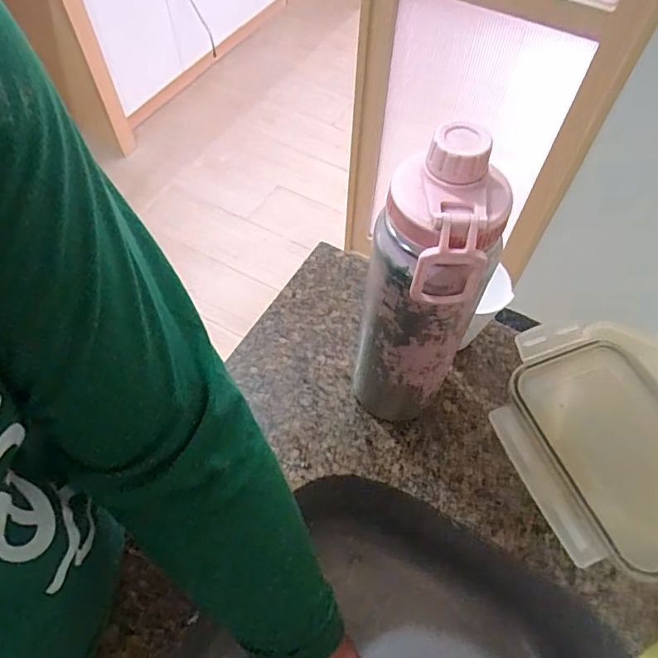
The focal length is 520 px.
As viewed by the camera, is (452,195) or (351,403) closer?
(452,195)

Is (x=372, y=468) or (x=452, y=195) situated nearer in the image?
(x=452, y=195)

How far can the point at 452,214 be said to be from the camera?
0.878 ft

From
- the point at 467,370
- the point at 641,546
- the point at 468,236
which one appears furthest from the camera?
the point at 467,370

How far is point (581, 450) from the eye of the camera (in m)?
0.398

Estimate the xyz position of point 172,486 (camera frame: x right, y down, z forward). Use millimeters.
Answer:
(-90, 91, 300)

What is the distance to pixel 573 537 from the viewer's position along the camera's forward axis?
0.363 metres

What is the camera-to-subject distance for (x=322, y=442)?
0.461 metres

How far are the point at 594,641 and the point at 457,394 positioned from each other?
0.907ft

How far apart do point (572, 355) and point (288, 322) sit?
0.263 meters

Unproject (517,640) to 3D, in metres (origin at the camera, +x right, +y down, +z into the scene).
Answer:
(0.194, 0.321, 0.534)

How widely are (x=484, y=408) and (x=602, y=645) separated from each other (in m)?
0.260

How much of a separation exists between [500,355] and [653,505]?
0.184 meters

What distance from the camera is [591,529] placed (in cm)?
36.6

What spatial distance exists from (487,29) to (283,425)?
129.7cm

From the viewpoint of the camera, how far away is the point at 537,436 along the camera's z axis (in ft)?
1.307

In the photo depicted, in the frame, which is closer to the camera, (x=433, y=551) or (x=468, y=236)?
(x=468, y=236)

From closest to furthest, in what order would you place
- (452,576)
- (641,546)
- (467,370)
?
(641,546)
(467,370)
(452,576)

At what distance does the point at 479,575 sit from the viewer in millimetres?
549

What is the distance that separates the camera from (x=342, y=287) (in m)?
0.553

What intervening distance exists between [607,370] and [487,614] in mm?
296

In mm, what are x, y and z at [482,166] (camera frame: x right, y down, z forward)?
(80, -85, 271)

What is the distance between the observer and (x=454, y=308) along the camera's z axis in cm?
31.8
